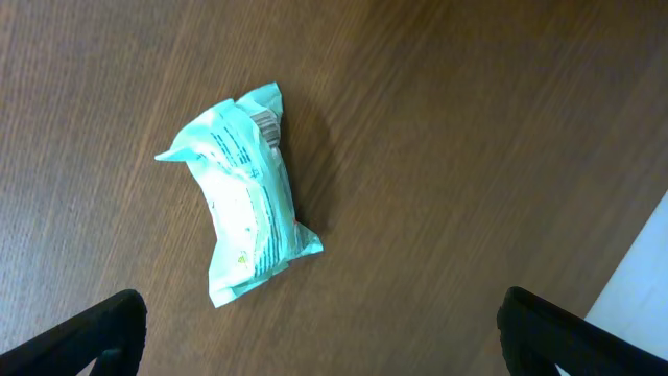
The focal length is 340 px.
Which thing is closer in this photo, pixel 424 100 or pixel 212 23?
pixel 212 23

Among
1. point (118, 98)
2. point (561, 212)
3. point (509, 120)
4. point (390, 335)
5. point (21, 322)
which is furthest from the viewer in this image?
point (561, 212)

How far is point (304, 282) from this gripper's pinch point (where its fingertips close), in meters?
0.18

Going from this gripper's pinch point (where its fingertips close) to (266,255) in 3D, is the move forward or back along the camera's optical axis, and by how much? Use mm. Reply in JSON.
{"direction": "forward", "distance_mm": 109}

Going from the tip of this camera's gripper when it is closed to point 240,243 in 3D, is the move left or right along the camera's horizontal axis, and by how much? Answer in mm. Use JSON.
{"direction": "left", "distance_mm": 56}

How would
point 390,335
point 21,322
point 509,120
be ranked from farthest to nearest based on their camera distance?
point 390,335
point 509,120
point 21,322

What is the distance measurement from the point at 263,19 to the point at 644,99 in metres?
0.38

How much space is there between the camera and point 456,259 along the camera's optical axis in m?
0.32

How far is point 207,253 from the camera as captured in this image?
24.1 centimetres

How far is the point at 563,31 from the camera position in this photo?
27.8 centimetres

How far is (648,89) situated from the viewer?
0.33 metres

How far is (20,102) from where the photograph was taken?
18.2 centimetres

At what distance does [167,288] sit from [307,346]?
0.13 metres

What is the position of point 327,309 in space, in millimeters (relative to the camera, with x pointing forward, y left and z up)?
(290, 7, -103)

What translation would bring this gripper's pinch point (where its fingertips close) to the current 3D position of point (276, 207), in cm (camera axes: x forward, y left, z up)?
(10.1, 3.3, 2.3)

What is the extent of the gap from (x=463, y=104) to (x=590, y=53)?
0.14 metres

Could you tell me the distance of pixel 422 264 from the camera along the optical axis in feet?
1.01

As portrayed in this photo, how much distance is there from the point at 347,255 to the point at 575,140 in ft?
0.81

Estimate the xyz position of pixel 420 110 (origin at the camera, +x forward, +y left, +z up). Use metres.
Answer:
(0.259, -0.065, 0.060)

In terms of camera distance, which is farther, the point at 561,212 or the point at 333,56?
the point at 561,212

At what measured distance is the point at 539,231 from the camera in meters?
0.34

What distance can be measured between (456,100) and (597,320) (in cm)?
35.8

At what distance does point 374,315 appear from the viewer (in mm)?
309

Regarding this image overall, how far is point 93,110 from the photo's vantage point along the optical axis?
19.3cm

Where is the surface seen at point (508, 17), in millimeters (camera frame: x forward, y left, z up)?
(258, -134, 132)

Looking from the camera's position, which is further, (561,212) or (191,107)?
(561,212)

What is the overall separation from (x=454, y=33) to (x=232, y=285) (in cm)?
23.4
